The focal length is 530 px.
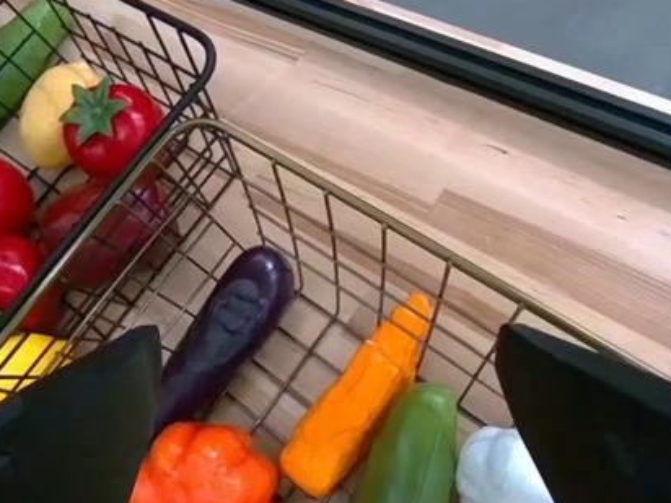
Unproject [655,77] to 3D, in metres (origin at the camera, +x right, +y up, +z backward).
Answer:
(0.736, 0.403, -1.293)

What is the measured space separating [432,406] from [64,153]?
0.320m

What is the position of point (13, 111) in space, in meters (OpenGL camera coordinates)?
(-0.278, 0.122, -0.432)

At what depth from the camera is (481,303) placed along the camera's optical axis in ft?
1.044

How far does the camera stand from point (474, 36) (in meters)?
0.379

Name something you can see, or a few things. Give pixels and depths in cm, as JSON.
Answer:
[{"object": "purple eggplant", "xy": [238, 324], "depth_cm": 30.1}]

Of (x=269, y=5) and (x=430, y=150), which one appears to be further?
(x=269, y=5)

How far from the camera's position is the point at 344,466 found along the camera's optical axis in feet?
0.866

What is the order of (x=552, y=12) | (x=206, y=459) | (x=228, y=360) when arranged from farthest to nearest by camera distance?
(x=552, y=12)
(x=228, y=360)
(x=206, y=459)

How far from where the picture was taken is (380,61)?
1.291ft

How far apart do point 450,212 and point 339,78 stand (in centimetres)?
13.4

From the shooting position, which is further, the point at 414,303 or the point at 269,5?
the point at 269,5

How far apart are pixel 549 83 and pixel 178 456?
1.030 ft

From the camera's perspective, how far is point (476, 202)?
341 mm

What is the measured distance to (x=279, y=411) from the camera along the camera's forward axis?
1.026 ft

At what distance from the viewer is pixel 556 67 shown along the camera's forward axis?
0.356 meters

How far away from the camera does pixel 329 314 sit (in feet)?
1.082

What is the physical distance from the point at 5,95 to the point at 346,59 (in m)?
0.284
